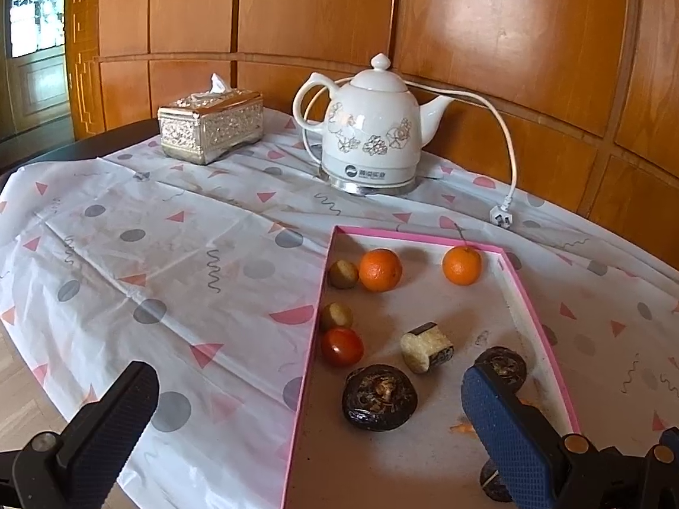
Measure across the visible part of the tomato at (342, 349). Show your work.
True span ~ 2.8 cm
Opposite edges: (342, 327), (342, 367)
Span in pixels = 367 - 327 = 40 px
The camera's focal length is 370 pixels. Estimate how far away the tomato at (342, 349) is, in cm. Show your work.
Distance = focal length * true span / span in pixels = 370 * 2.8 / 40 = 25.9 cm
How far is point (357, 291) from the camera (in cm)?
32.2
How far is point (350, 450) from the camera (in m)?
0.198
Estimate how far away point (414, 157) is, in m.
0.487
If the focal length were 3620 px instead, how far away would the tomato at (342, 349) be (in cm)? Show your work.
Distance = focal length * true span / span in pixels = 3620 * 2.8 / 40 = 253.4 cm
